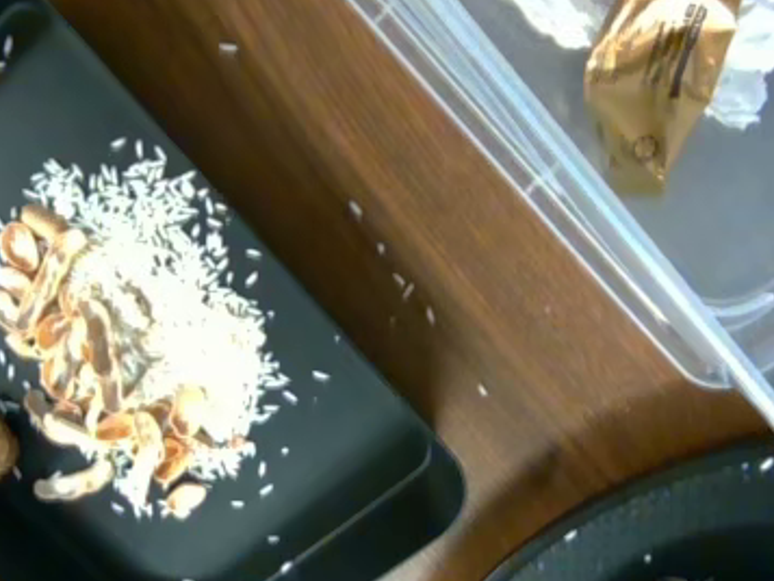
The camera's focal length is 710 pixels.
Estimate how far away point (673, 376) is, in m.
0.29
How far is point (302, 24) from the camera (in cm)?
26.3
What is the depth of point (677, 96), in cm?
22.6
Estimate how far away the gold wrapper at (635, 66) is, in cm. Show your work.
Physical size ≈ 4.0 cm
Edge pixels: (594, 50), (709, 96)
Size in pixels = √((709 − 594)² + (96 − 50)²) = 124 px
Distance = focal length × physical size / size in pixels = 710 × 4.0 / 124 = 22.9 cm
